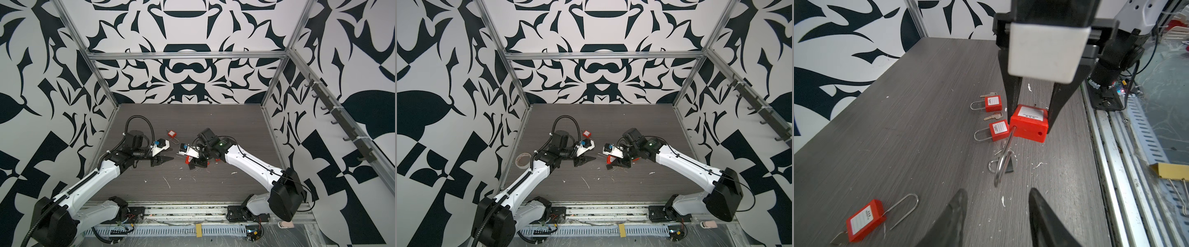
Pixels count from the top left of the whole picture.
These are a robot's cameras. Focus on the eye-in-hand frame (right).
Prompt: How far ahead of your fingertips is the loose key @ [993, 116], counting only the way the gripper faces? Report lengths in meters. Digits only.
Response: 0.276

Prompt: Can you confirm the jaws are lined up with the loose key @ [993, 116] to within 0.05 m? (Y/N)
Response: N

